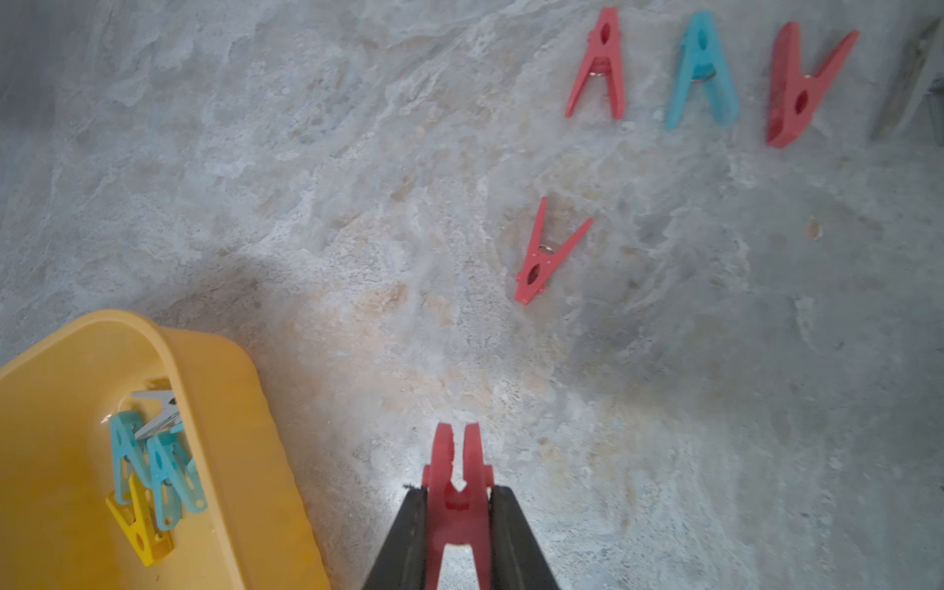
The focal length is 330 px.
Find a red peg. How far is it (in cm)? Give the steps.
Position in the image: (798, 91)
Endpoints: (772, 64), (824, 94)
Size in the image = sqrt((824 - 772)^2 + (94 - 64)^2) = 60 px
True size ≈ 2.8 cm
Distance from the camera = focal length * true size / size in the image = 330 * 2.8 / 60 = 15.4 cm
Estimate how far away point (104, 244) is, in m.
0.260
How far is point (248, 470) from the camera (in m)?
0.167
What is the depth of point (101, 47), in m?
0.279
